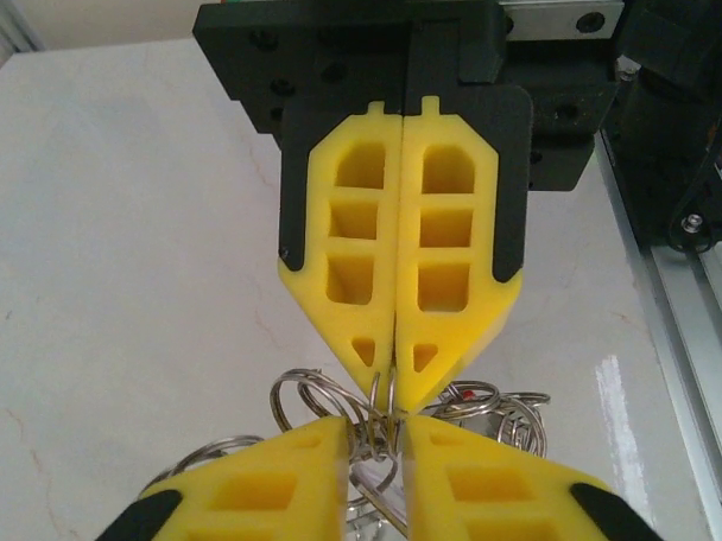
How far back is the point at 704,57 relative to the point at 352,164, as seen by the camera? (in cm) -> Around 16.7cm.
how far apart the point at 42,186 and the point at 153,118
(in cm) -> Around 12.9cm.
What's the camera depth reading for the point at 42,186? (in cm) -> Around 46.2cm.
